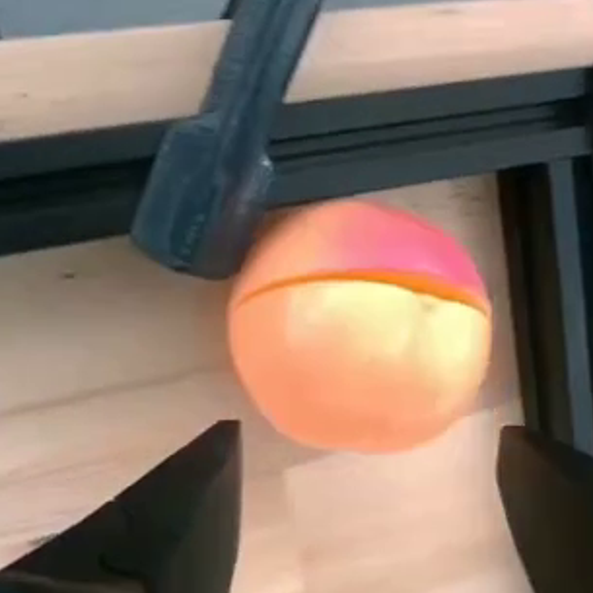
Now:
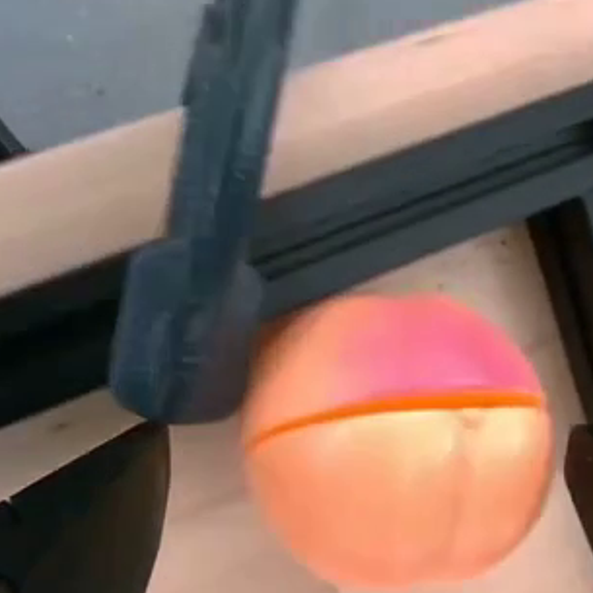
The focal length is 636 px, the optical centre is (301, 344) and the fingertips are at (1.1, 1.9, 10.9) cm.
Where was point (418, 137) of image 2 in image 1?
[423, 82]
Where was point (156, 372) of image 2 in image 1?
[177, 220]
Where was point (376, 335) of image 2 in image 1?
[364, 226]
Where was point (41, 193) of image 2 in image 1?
[91, 65]
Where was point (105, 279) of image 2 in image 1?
[142, 141]
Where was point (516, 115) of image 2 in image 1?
[504, 82]
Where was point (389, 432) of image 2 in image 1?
[363, 298]
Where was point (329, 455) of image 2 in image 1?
[310, 310]
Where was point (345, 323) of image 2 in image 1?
[339, 214]
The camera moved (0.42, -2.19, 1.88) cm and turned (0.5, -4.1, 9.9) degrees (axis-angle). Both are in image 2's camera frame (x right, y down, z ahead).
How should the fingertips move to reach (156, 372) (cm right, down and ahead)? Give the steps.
In image 1: (177, 220)
Lens distortion: small
Without the rotation = (177, 220) rotated by (-0.5, 4.1, -9.9) degrees = (205, 246)
Parallax in y = 246 - 372 = -126 px
Pixels from centre = 246 - 344 = -98 px
Depth = (focal length · move down - pixels from centre · move ahead) / parallax = (636 · (-2.19) - (-98) · 1.88) / (-126) = (-1392.84 - (-184.24)) / (-126) = -1208.6 / (-126) = 9.6 cm
Right of the camera = (x - centre x) · depth / focal length = (156 - 301) · 9.6 / 636 = -2.2 cm
Down from the camera = (y - centre y) · depth / focal length = (372 - 344) · 9.6 / 636 = 0.4 cm
From the fingertips = (right, down, depth) - fingertips = (-2.2, 0.4, 9.6) - (1.1, 1.9, 10.9) = (-3.3, -1.5, -1.3) cm
Between the fingers? maybe
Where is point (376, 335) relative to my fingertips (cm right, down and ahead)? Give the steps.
In image 1: (364, 226)
Lens distortion: small
Without the rotation = (364, 226) rotated by (-0.5, 4.1, -9.9) degrees = (389, 218)
Parallax in y = 218 - 335 = -117 px
Pixels from centre = 218 - 344 = -126 px
Depth = (focal length · move down - pixels from centre · move ahead) / parallax = (636 · (-2.19) - (-126) · 1.88) / (-117) = (-1392.84 - (-236.88)) / (-117) = -1155.96 / (-117) = 9.9 cm
Right of the camera = (x - centre x) · depth / focal length = (376 - 301) · 9.9 / 636 = 1.2 cm
Down from the camera = (y - centre y) · depth / focal length = (335 - 344) · 9.9 / 636 = -0.1 cm
From the fingertips = (right, down, depth) - fingertips = (1.2, -0.1, 9.9) - (1.1, 1.9, 10.9) = (0.1, -2.0, -1.0) cm
Between the fingers? no
